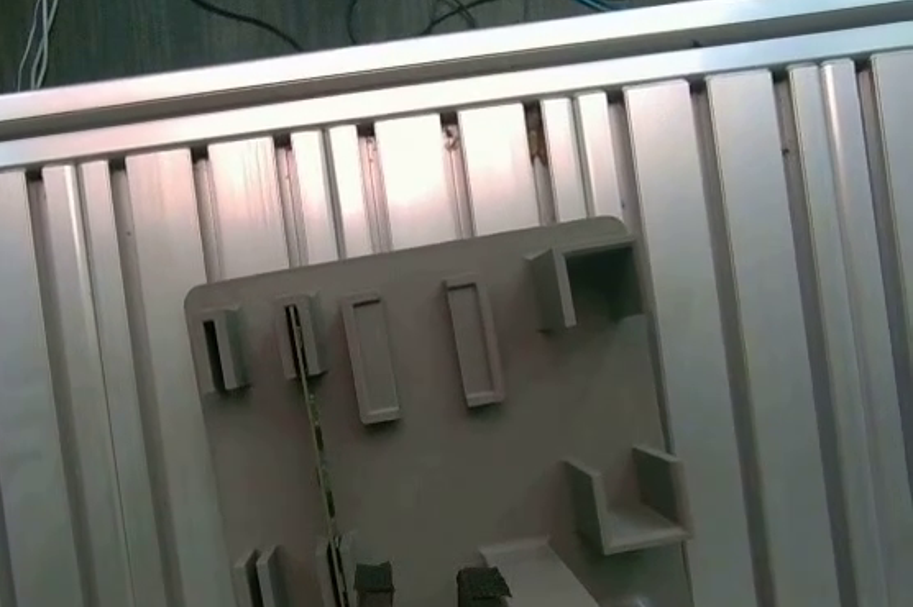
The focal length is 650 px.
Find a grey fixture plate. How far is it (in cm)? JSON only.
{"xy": [503, 392], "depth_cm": 28.7}
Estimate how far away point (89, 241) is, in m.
0.309
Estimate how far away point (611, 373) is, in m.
0.299
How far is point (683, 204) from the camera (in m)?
0.306
